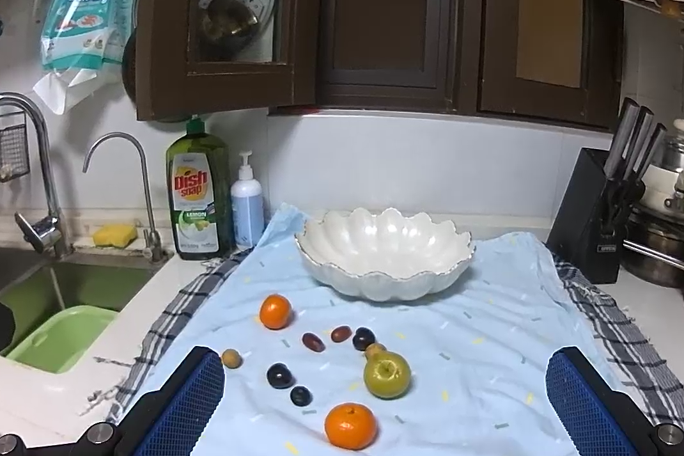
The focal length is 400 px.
- Would `dist(the knife block seen at column 587, row 236) > dist(the green apple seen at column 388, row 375)` evaluate to true, with dist measured from the camera? Format: JSON
- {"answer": "yes"}
- Leaving out the nearer of the knife block seen at column 587, row 236 and the green apple to the camera, is the green apple the one left? Format: JSON
- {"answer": "no"}
- Taking max over x of the image's centre point and the knife block seen at column 587, row 236, which would be picked, the object or the centre? Format: JSON
- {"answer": "the object"}
- Seen from the camera, does reaching the knife block seen at column 587, row 236 from its left put the hand between the green apple and the knife block seen at column 587, row 236? Format: JSON
- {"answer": "yes"}
